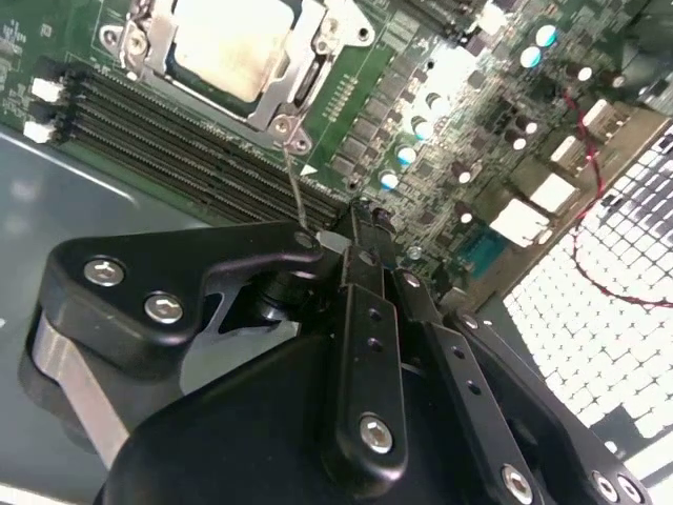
Question: How much more remote from the camera is pixel (383,112) than pixel (197,294) (centimeters)? Round it. Digits only.
Answer: 11

Question: From the camera's point of view, is pixel (157,375) or the cpu at (236,43) farther away?
Answer: cpu at (236,43)

Question: How long would a straight line from pixel (82,262) to the cpu at (236,43) be (centimeters)? Round it. Digits only.
Answer: 14

Question: camera to pixel (28,162) distance pls
Answer in centimeters. Round it. Digits only.
Answer: 19

Question: How far is pixel (285,242) from me, looking through this camera (centimeters)? Round it. Digits only.
Answer: 11

Question: Guess how far pixel (477,438) is from the lens. Answer in centimeters. Round it. Digits only.
Answer: 7

